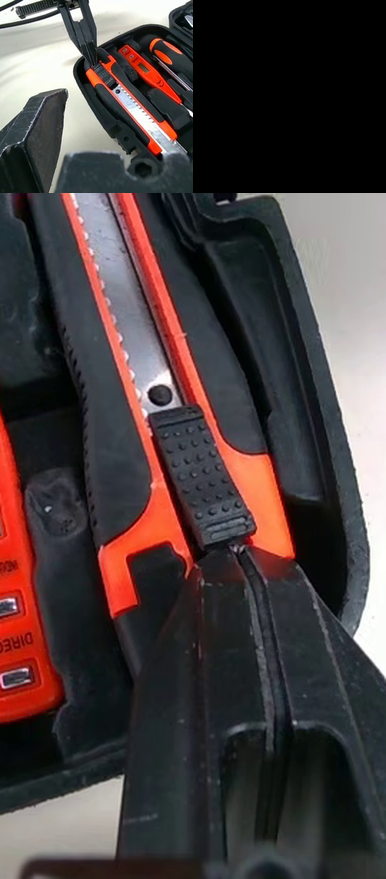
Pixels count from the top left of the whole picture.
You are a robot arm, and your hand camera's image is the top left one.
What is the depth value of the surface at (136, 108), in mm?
208 mm
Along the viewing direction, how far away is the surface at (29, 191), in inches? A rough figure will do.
3 in
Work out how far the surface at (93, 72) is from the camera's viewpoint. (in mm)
238 mm
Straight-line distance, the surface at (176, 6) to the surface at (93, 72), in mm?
205 mm
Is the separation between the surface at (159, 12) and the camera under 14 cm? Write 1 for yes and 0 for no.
0
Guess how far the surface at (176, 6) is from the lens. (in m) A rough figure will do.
0.34 m
